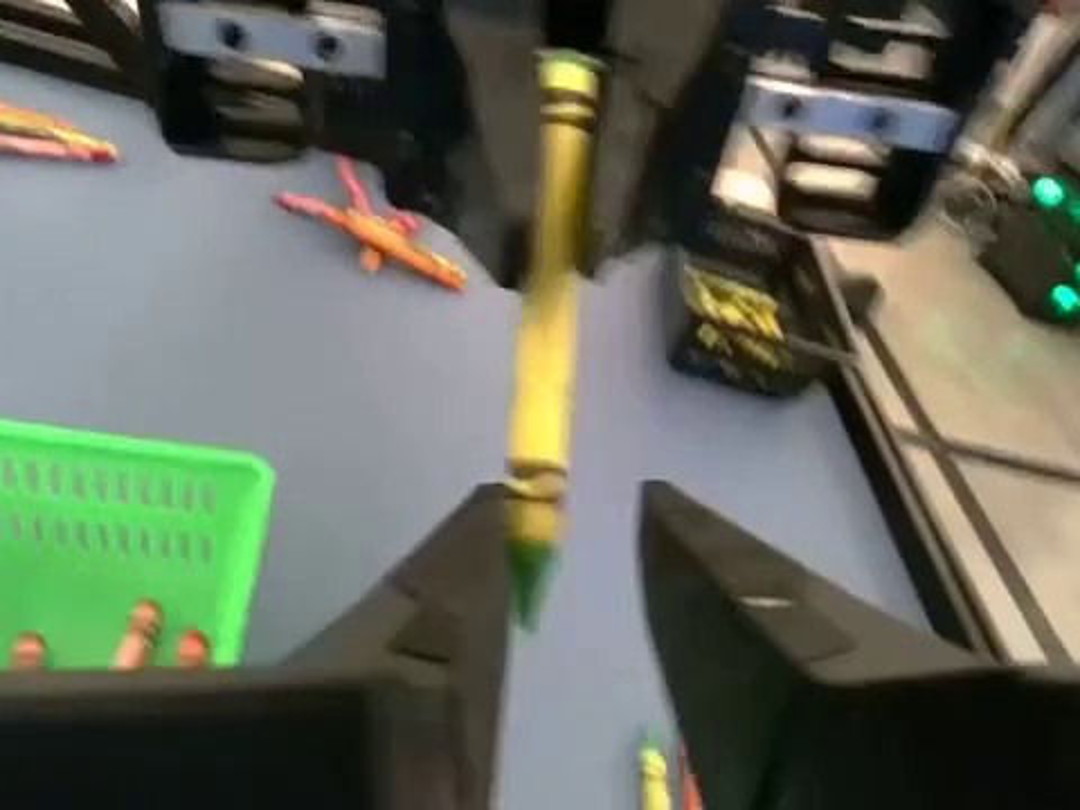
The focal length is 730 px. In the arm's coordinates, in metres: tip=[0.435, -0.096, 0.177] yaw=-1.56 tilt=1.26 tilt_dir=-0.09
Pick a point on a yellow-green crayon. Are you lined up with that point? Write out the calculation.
Yellow-green crayon: at (545, 347)
Spot straight below the gripper: (566, 533)
Offset right in the image ~ -0.009 m
Offset up in the image ~ 0.021 m
Image right, in the arm's axes = (cos(yaw), sin(yaw)) = (cos(-1.56), sin(-1.56)) = (0.011, -1.000)
Image up, in the arm's axes = (-sin(yaw), cos(yaw)) = (1.000, 0.011)
Move = offset right * image right + offset up * image up = -0.009 * (0.011, -1.000) + 0.021 * (1.000, 0.011) = (0.021, 0.009) m
New position = tip + move = (0.435, -0.096) + (0.021, 0.009) = (0.456, -0.087) m
Length of the move = sqrt(0.021**2 + 0.009**2) = 0.023 m
Lined up (within 0.02 m)? 0.023 >= 0.02, so no
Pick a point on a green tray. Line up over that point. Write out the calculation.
Green tray: at (91, 520)
Spot straight below the gripper: (566, 533)
Offset right in the image ~ -0.115 m
Offset up in the image ~ 0.095 m
Image right, in the arm's axes = (cos(yaw), sin(yaw)) = (cos(-1.56), sin(-1.56)) = (0.011, -1.000)
Image up, in the arm's axes = (-sin(yaw), cos(yaw)) = (1.000, 0.011)
Move = offset right * image right + offset up * image up = -0.115 * (0.011, -1.000) + 0.095 * (1.000, 0.011) = (0.094, 0.116) m
New position = tip + move = (0.435, -0.096) + (0.094, 0.116) = (0.529, 0.020) m
Length of the move = sqrt(0.094**2 + 0.116**2) = 0.149 m
Already lined up (within 0.02 m)? 0.149 >= 0.02, so no
